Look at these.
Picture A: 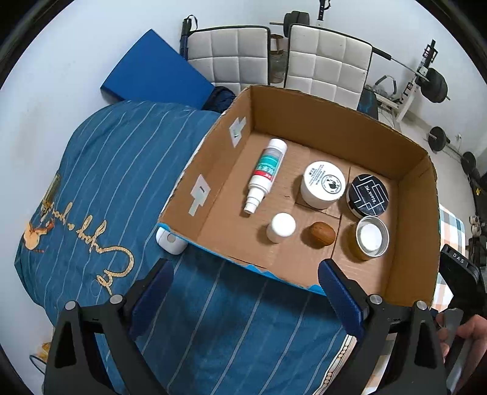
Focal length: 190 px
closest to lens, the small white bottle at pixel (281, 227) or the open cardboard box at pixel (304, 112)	the small white bottle
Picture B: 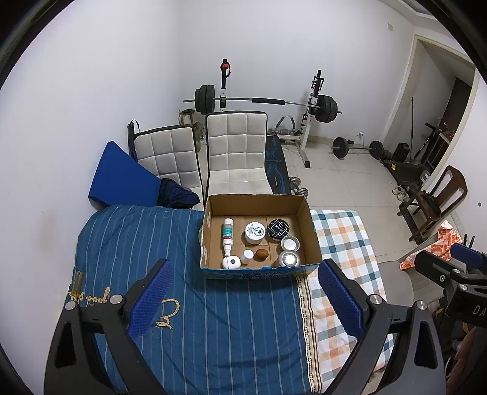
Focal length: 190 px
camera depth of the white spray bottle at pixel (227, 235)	23.8 inches
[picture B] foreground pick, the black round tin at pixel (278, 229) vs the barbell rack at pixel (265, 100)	the black round tin
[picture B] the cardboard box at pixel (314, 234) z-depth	21.5 inches
